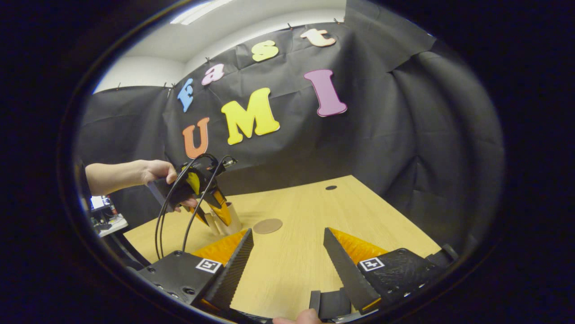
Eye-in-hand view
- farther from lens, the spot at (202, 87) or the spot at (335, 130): the spot at (202, 87)
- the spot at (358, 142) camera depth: 643mm
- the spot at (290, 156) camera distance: 743mm
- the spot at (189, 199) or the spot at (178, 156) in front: the spot at (189, 199)
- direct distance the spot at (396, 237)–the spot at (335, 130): 597mm
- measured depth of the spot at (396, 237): 173mm
